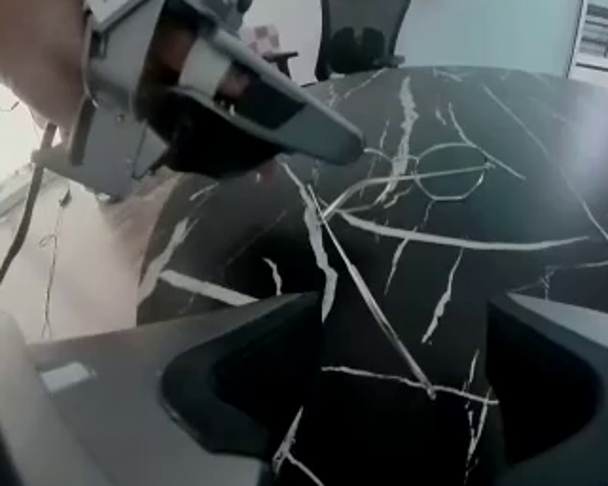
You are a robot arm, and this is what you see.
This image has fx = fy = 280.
What's the depth of pixel (404, 14) in this frame?
roughly 103.0 cm

Estimate the camera's range to pixel (205, 10).
roughly 10.6 cm

Estimate how far from the lens pixel (277, 278) is.
roughly 18.1 cm

How far is pixel (476, 140) from where the picture was taken?
roughly 24.7 cm

What distance separates pixel (432, 150) from the camera?
roughly 24.9 cm

what depth is pixel (182, 256) at
roughly 21.0 cm

Kindly provide the distance between pixel (277, 278) and pixel (404, 14).
roughly 147.2 cm

Estimate depth: pixel (449, 381).
roughly 11.6 cm

